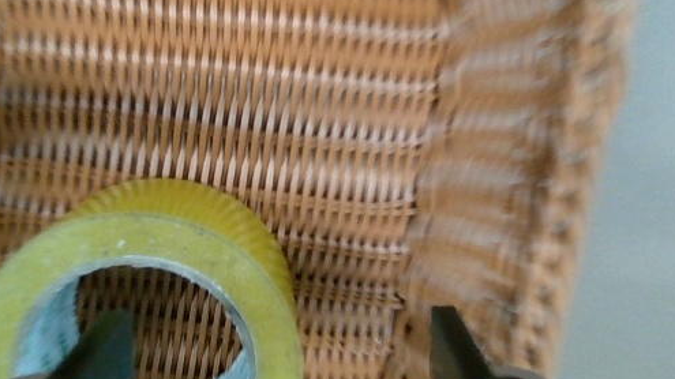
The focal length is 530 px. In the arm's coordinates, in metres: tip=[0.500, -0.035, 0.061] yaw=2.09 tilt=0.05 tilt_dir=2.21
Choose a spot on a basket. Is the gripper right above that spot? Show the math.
Basket: pixel (347, 17)
Going straight down, the gripper lands at: (280, 319)
Gap right in the picture ≈ 0.028 m
Gap up in the picture ≈ 0.098 m
Picture right, in the arm's axes = (cos(yaw), sin(yaw)) = (cos(2.09), sin(2.09)) = (-0.496, 0.868)
Picture up, in the arm's axes = (-sin(yaw), cos(yaw)) = (-0.868, -0.496)
Move = gap right × picture right + gap up × picture up = 0.028 × (-0.496, 0.868) + 0.098 × (-0.868, -0.496) = (-0.099, -0.024) m
Goal = tip + move = (0.500, -0.035) + (-0.099, -0.024) = (0.401, -0.059) m
Distance to move = √((-0.099)² + (-0.024)²) = 0.102 m
Lined up (within 0.02 m)? 0.102 ≥ 0.02, so no
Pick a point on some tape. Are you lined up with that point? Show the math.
Tape: pixel (183, 228)
Going straight down, the gripper lands at: (280, 319)
Gap right in the picture ≈ -0.029 m
Gap up in the picture ≈ 0.029 m
Picture right, in the arm's axes = (cos(yaw), sin(yaw)) = (cos(2.09), sin(2.09)) = (-0.496, 0.868)
Picture up, in the arm's axes = (-sin(yaw), cos(yaw)) = (-0.868, -0.496)
Move = gap right × picture right + gap up × picture up = -0.029 × (-0.496, 0.868) + 0.029 × (-0.868, -0.496) = (-0.011, -0.040) m
Goal = tip + move = (0.500, -0.035) + (-0.011, -0.040) = (0.489, -0.075) m
Distance to move = √((-0.011)² + (-0.040)²) = 0.041 m
Lined up (within 0.02 m)? 0.041 ≥ 0.02, so no
